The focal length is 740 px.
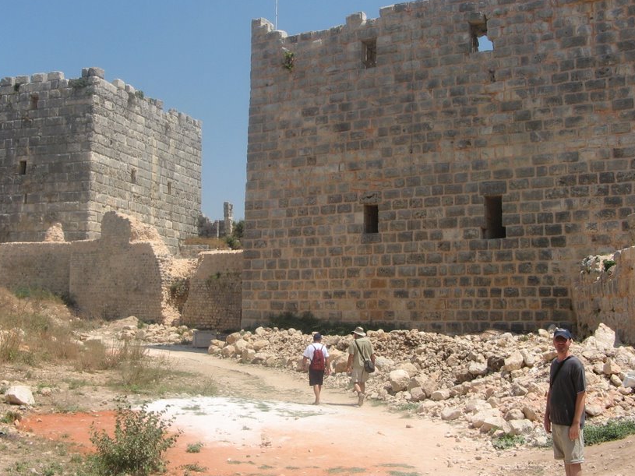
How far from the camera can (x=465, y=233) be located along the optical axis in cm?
1343

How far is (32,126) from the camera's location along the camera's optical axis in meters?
23.2

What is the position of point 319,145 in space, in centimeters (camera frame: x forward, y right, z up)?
(1502, 5, 189)

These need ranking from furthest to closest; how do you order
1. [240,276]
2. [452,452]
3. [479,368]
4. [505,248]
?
[240,276] → [505,248] → [479,368] → [452,452]

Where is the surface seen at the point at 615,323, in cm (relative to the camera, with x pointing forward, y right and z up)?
(946, 374, -108)

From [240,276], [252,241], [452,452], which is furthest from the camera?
[240,276]

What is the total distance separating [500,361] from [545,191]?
4.35 m

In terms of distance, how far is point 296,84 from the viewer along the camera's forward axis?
1541 centimetres

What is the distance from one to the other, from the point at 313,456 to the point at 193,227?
2128 centimetres

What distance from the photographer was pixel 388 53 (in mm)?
14443

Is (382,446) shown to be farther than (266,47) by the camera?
No

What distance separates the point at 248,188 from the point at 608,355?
30.1ft

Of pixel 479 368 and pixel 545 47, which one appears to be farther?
pixel 545 47

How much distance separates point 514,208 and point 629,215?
1862 mm

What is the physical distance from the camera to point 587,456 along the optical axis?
6.01m

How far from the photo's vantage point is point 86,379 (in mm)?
9698

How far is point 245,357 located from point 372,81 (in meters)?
5.90

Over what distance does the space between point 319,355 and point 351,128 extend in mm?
5745

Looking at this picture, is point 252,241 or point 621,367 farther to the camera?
point 252,241

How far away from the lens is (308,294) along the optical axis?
14.9m

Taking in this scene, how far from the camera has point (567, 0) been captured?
12931 millimetres

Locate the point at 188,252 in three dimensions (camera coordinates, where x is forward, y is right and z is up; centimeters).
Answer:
(2415, -423, -49)

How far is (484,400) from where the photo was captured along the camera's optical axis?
8648 millimetres
